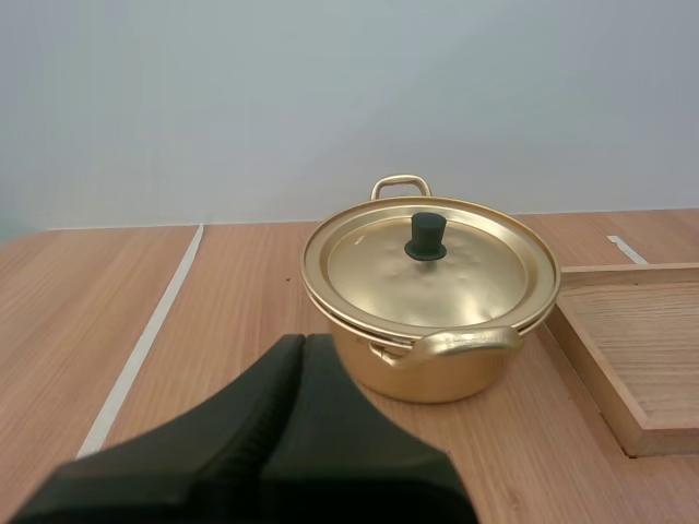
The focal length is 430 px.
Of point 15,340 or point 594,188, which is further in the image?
point 594,188

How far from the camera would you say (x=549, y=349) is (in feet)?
1.035

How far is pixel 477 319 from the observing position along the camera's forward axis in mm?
237

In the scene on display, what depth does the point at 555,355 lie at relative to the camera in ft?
1.020

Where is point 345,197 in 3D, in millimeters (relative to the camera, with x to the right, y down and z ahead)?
(-13, -73, 484)

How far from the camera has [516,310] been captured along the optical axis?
240mm

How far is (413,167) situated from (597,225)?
0.221m

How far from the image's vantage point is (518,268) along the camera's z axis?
0.923 ft

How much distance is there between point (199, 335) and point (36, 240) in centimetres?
27.7

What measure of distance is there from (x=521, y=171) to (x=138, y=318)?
0.416m

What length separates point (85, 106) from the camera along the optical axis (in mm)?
416

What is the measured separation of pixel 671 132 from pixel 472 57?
246 mm

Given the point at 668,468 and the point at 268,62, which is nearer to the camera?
the point at 668,468

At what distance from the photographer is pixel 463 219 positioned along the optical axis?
1.115ft

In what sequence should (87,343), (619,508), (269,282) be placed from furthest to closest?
(269,282) > (87,343) > (619,508)

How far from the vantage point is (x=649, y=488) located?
22.6 cm

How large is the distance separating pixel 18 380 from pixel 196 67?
30.2 centimetres

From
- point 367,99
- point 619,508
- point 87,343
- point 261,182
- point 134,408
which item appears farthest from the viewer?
point 261,182

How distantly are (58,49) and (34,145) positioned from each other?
4.18 inches

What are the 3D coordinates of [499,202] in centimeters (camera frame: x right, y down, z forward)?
(16.7, -6.9, 49.8)

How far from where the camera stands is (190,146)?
443mm

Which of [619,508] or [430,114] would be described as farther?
[430,114]

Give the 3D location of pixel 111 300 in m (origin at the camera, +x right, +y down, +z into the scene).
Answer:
(-0.215, 0.035, 0.370)
